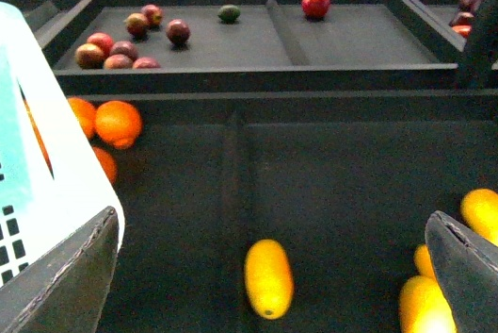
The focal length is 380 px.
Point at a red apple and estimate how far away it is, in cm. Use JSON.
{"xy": [315, 2], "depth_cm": 114.0}
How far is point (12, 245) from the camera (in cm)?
35.7
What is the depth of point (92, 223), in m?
0.089
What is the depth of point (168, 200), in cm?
58.0
